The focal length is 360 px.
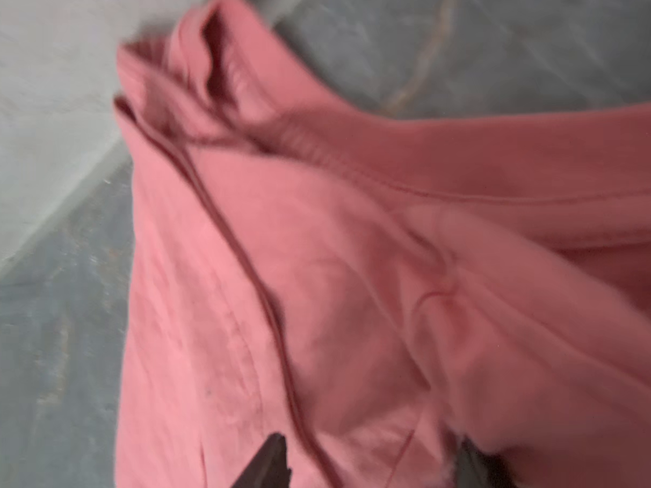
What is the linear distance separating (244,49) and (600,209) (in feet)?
0.41

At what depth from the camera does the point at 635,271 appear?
67 mm

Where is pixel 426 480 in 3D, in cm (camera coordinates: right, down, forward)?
(2.7, 5.9, 9.4)

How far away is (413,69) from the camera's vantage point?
9.9cm

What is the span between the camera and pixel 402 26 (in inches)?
3.98

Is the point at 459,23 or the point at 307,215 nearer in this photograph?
the point at 459,23

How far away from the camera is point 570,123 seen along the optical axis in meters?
0.07

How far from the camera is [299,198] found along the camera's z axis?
4.55 inches

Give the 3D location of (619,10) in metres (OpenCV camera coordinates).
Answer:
(0.061, -0.046, 0.068)

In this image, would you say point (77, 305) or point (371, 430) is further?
point (77, 305)

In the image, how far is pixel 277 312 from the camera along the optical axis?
0.13 meters

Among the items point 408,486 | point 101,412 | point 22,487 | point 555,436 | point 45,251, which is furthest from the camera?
point 22,487

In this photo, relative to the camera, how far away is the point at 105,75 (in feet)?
0.65

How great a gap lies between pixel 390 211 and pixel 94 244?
0.729ft

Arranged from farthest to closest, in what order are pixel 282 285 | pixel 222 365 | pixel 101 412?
pixel 101 412
pixel 222 365
pixel 282 285

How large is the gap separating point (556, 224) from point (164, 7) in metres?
0.17

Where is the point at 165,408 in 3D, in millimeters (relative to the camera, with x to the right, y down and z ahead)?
(-77, 77, 193)

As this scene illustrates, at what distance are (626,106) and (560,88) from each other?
0.01 m

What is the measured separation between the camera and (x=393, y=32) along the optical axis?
103 mm

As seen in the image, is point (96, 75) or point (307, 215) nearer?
point (307, 215)

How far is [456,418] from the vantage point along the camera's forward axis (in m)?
0.09

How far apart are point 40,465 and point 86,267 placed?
0.23 meters
